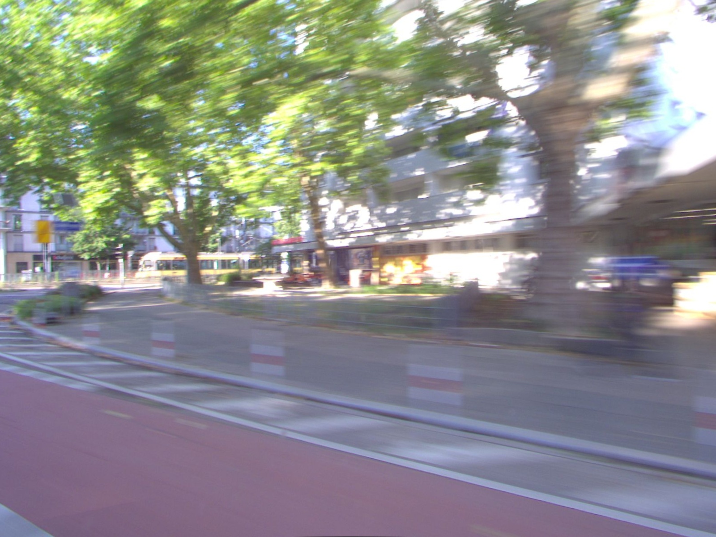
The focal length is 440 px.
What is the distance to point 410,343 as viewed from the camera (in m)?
8.41

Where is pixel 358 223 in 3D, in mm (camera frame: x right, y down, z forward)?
(5, -3105, 31946)

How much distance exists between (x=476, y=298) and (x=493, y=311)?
458 centimetres

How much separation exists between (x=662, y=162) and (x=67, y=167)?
26627 millimetres

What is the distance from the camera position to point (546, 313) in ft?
24.6

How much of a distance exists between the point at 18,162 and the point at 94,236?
4445cm

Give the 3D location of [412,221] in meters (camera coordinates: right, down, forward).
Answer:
(3.39, -2.82, 27.56)

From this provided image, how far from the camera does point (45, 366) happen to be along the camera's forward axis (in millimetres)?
7147

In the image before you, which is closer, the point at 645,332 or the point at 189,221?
the point at 645,332

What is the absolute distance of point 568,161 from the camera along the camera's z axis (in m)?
6.92

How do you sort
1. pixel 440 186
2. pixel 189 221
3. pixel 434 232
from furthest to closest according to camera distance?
pixel 189 221 → pixel 440 186 → pixel 434 232

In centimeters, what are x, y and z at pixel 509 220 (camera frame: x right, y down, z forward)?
(698, -213, 2039)

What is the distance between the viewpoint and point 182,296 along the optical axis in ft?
61.6

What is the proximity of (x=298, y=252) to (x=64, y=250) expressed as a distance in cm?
4151

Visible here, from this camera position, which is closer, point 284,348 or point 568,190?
point 568,190

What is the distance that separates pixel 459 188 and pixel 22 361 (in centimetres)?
2319

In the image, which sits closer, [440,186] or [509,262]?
[509,262]

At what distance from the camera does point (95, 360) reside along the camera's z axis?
7.78 meters

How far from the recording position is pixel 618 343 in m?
5.69

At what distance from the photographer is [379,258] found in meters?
30.6

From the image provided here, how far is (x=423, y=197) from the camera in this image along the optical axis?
28705 mm

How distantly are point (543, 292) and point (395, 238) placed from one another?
19.1 m

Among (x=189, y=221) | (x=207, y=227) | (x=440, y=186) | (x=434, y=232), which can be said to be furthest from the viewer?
(x=207, y=227)
